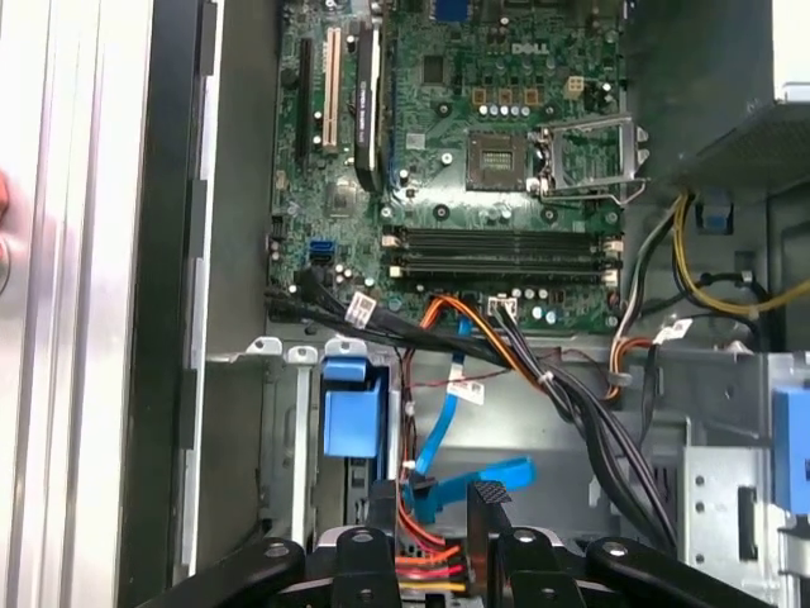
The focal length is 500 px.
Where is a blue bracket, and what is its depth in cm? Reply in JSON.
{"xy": [352, 408], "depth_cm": 20.7}
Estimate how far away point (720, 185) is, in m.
0.315
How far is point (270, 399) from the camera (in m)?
0.365
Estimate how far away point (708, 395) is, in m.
0.241
